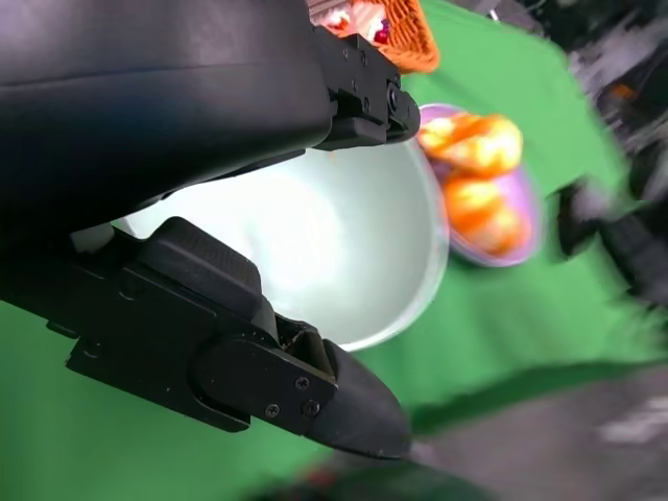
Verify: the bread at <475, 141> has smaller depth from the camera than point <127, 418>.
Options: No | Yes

No

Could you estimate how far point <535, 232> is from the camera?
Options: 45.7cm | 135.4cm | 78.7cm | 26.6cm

45.7cm

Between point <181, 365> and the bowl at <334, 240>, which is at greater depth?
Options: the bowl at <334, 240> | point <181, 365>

the bowl at <334, 240>

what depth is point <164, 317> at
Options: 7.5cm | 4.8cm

7.5cm

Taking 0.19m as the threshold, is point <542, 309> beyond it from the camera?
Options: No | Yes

Yes

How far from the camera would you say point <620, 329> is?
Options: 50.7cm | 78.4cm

50.7cm

